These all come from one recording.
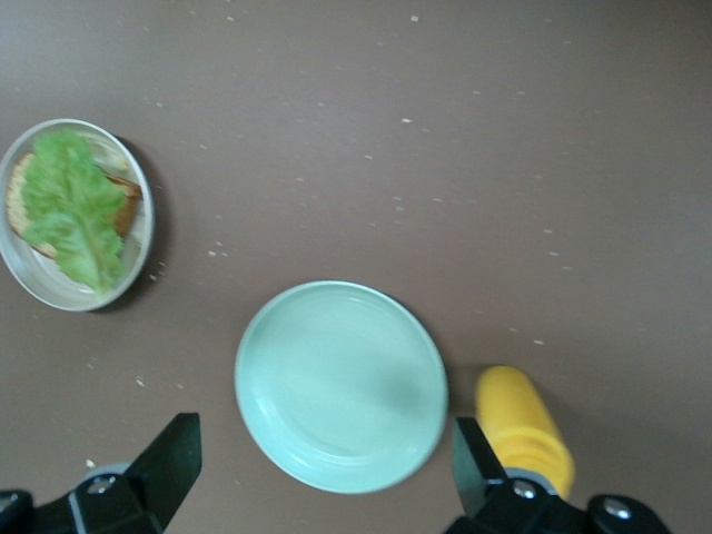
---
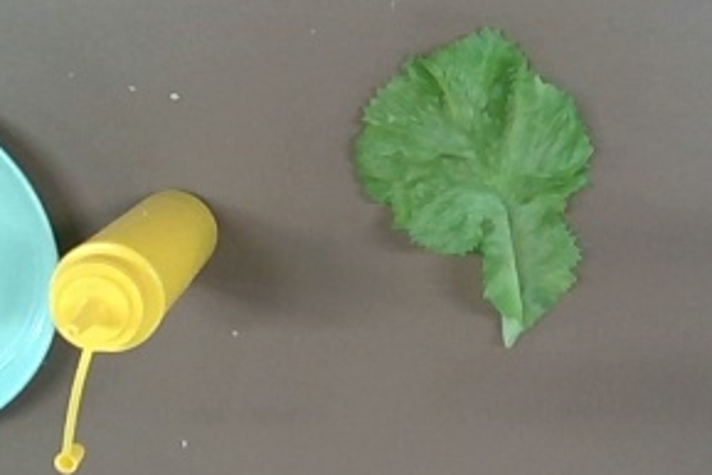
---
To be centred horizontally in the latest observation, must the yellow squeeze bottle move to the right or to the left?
right
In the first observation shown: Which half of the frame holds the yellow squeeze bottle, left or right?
right
